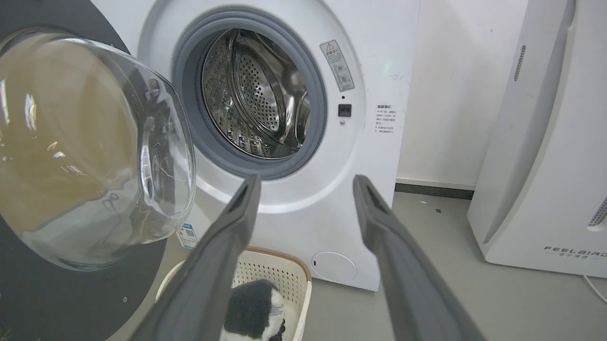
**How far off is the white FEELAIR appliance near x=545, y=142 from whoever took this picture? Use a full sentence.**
Relative to the camera, the white FEELAIR appliance near x=545, y=142 sits at a depth of 45.9 centimeters.

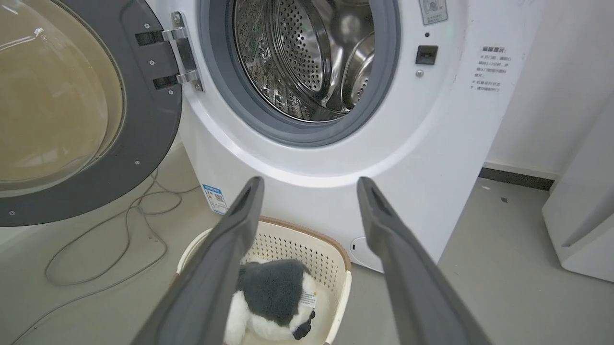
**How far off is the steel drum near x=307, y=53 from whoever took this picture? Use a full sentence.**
Relative to the camera, the steel drum near x=307, y=53 sits at a depth of 71.7 centimeters.

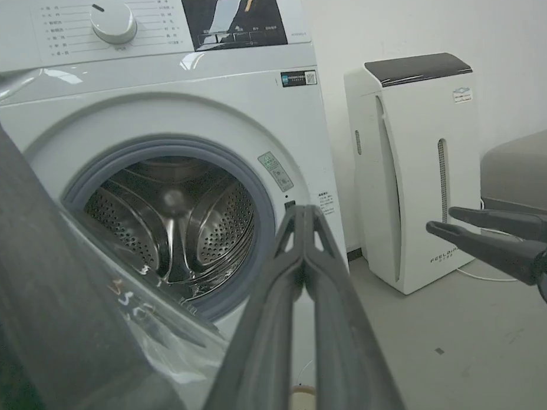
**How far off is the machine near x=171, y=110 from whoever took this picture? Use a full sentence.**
Relative to the camera, the machine near x=171, y=110 sits at a depth of 45.1 centimeters.

